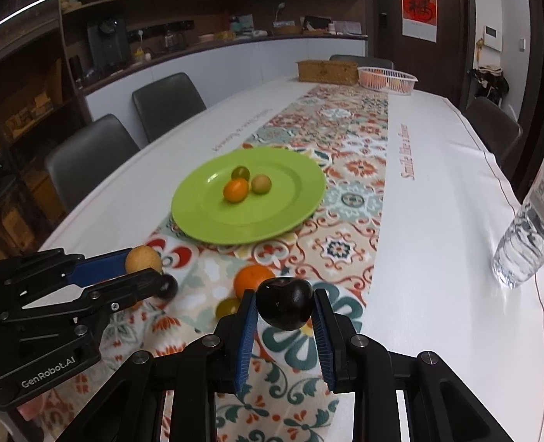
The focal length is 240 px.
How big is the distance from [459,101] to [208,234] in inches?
97.90

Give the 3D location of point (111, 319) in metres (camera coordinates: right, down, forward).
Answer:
(-0.190, 0.111, 0.217)

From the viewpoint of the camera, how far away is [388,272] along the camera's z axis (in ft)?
0.742

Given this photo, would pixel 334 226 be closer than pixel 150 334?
No

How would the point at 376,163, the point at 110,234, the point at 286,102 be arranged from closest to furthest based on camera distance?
the point at 110,234 < the point at 376,163 < the point at 286,102

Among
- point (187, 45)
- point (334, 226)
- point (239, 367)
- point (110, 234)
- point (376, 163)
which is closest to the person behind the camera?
point (239, 367)

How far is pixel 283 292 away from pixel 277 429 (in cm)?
13.0

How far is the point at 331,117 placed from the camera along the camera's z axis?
1.823 feet

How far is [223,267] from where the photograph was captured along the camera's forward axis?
10.14 inches

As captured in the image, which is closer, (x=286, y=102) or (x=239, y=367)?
(x=239, y=367)

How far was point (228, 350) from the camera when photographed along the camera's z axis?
74mm

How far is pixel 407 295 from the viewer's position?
0.666 ft

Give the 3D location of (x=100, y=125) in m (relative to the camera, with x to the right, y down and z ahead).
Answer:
(-0.679, -0.382, 0.711)

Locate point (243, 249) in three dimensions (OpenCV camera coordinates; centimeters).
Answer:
(-3.3, 3.3, 27.2)

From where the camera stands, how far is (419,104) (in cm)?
66.8

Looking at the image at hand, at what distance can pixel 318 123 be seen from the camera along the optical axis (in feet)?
1.739

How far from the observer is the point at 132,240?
310 mm

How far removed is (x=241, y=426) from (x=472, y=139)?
0.766 metres

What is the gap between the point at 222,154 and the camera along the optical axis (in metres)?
0.462

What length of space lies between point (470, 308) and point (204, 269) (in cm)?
29.9

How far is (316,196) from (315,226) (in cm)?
3.8

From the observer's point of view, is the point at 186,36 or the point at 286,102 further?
the point at 186,36

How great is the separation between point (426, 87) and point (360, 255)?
7.753 feet
